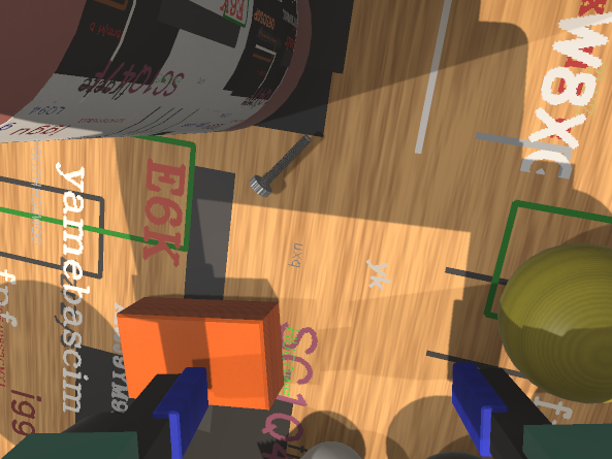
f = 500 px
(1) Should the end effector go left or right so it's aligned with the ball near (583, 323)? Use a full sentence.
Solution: Horizontally, the ball near (583, 323) is offset from the gripper to the right.
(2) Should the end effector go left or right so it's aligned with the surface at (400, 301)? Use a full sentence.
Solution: Horizontally, the surface at (400, 301) is offset from the gripper to the right.
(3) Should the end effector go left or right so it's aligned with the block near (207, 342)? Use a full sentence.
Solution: Horizontally, the block near (207, 342) is offset from the gripper to the left.
